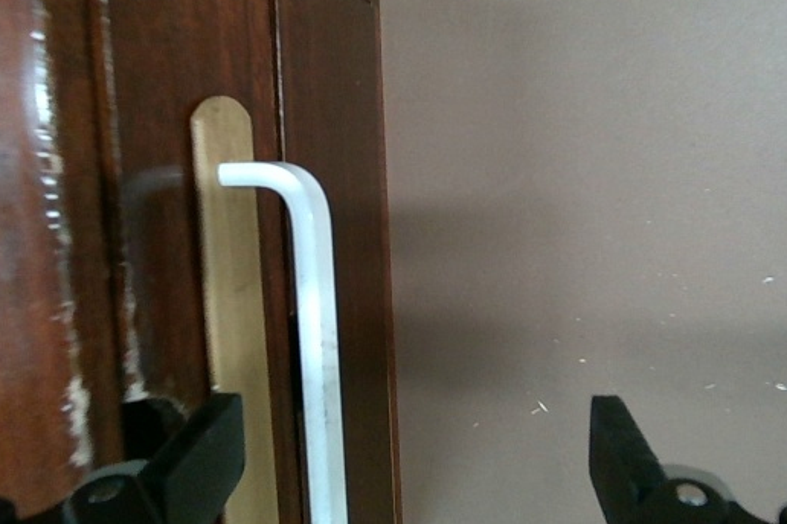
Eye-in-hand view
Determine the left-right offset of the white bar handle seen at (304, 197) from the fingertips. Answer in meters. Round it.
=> 0.03 to the left
